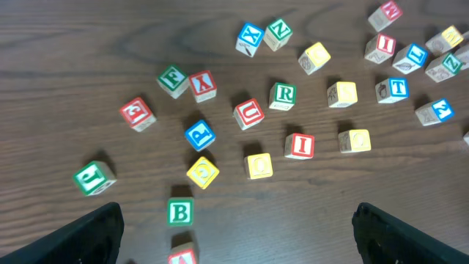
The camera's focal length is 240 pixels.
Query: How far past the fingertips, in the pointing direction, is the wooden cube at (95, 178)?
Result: 15.6cm
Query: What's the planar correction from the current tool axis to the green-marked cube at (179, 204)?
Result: left: 6.7cm, down: 13.2cm
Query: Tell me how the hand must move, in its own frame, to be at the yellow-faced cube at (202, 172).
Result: left: 4.1cm, down: 10.4cm, forward: 17.4cm
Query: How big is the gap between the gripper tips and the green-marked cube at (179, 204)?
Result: 21.0cm
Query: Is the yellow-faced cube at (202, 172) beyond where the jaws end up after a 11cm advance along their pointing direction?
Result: yes
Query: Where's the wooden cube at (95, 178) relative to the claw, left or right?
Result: left
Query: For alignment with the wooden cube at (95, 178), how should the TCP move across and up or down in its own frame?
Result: left: 16.6cm, down: 10.0cm
